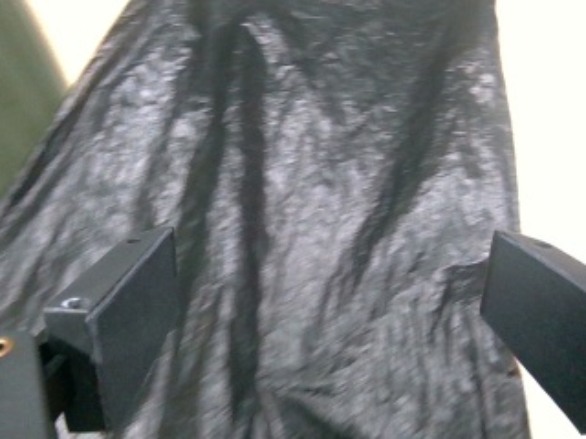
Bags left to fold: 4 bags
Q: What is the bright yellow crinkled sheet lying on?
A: The crinkled sheet is black, not yellow; it's on a pale surface.
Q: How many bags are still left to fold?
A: There are 4 bags left to fold.
Q: How far away does the crinkled bag at (297,211) sit from the point where this was shot (centimetres)?
A: About 17.3 cm.
Q: the depth at point (299,53) (centimetres)?
A: About 22.5 cm.
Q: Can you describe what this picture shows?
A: A shiny, wrinkled black sheet of material lies on a pale surface, with dark gripper jaws at the left and right edges.
Q: Seen from the camera, which is farther off, point (440,299) or point (301,63)?
A: Point (301,63).
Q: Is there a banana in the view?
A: No, there is no banana in view.
